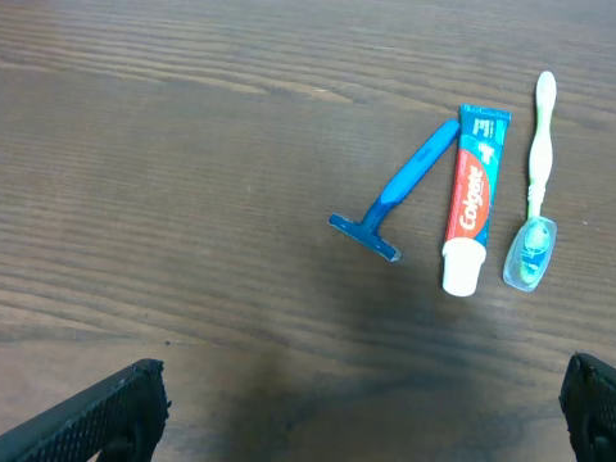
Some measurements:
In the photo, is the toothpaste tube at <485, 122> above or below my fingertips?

Above

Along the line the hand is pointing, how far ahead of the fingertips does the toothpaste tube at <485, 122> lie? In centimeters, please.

20.7 cm

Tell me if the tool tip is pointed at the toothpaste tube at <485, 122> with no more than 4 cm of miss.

Nope

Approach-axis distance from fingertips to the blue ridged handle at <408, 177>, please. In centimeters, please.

15.5 cm

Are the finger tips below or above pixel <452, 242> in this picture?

Below

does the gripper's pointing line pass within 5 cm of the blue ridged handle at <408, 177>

Yep

